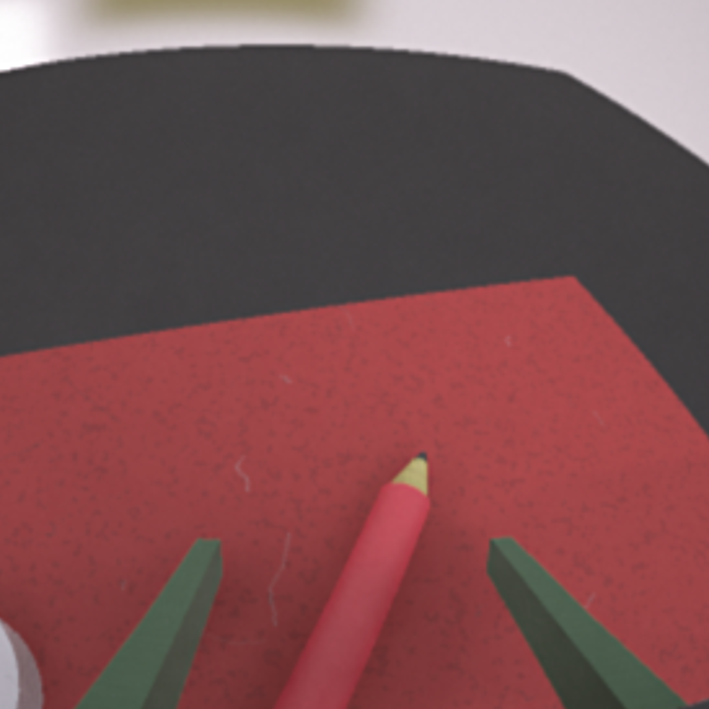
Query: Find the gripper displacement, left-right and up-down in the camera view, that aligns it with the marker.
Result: left by 0.1 in, down by 0.3 in
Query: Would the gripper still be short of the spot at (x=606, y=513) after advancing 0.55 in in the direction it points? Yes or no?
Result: yes
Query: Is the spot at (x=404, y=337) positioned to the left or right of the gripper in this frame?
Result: right
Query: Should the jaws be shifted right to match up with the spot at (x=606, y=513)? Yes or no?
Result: yes
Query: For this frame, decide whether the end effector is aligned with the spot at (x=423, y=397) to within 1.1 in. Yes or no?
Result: no
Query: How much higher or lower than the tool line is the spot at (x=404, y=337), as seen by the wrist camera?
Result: up by 2.2 in
